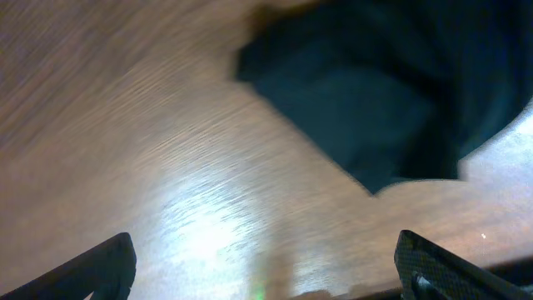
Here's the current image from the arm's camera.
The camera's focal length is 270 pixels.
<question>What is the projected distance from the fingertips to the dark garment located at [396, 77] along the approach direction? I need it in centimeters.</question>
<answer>About 7.1 cm along the axis.</answer>
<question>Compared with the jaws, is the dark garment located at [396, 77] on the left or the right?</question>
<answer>Confirmed: right.</answer>
